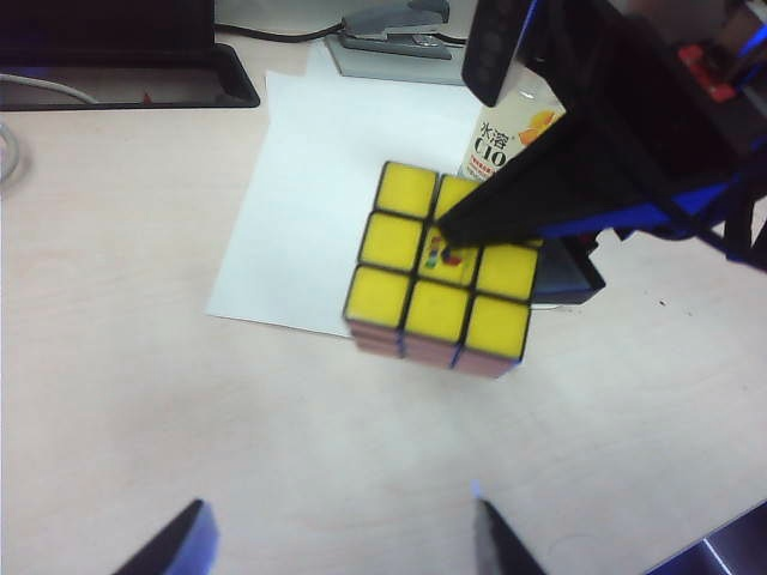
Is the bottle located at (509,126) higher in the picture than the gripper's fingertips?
yes
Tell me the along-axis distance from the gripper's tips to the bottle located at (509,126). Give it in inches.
around 13.9 in
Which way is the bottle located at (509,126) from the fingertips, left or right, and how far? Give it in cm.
9.3 cm to the right
